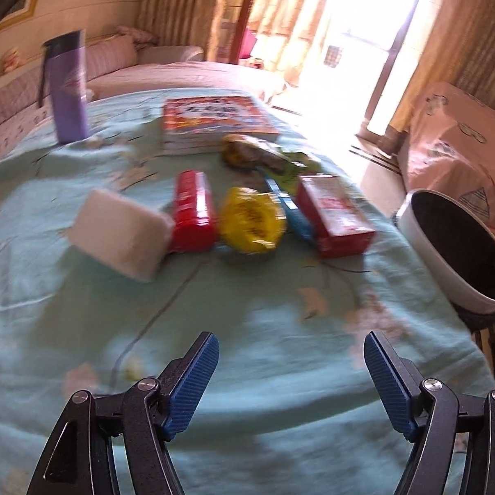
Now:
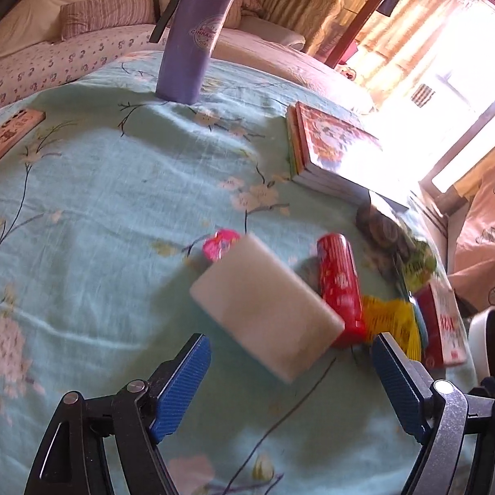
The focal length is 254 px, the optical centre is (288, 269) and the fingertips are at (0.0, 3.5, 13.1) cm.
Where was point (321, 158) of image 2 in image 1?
[180, 129]
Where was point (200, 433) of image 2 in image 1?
[84, 345]
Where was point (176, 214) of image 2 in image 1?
[72, 210]
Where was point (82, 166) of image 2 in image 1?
[14, 210]
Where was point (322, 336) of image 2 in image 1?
[150, 231]
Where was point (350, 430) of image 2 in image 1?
[226, 326]
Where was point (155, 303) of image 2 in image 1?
[60, 265]
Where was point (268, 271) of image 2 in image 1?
[105, 202]
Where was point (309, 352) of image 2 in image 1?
[142, 246]
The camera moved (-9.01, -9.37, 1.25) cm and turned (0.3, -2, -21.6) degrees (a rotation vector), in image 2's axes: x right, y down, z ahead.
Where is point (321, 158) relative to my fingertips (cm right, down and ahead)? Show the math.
Match in image 1: (180, 129)
Lens distortion: too large to triangulate
Depth ≈ 25.6 cm
Right of the camera ≈ 3.5 cm
Down from the camera ≈ -12.0 cm
Offset = (right, down, depth) - fingertips = (3.5, -12.0, 25.6) - (0.0, 3.5, 13.1) = (3.5, -15.5, 12.5) cm
Between the fingers? no
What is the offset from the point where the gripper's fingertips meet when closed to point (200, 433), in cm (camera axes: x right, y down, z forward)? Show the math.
Match in image 1: (84, 345)
Lens distortion: too large to triangulate
Depth ≈ 11.5 cm
Right of the camera ≈ -5.0 cm
Down from the camera ≈ 9.2 cm
Offset = (right, down, depth) - fingertips = (-5.0, 9.2, 11.5) - (0.0, 3.5, 13.1) = (-5.0, 5.7, -1.6) cm
Between the fingers? no
